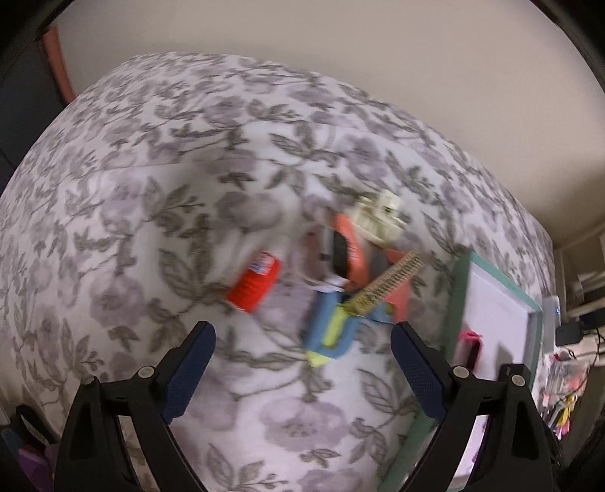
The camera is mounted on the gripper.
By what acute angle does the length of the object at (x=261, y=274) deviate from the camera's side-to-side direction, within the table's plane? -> approximately 56 deg
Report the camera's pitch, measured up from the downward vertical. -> approximately 23 deg
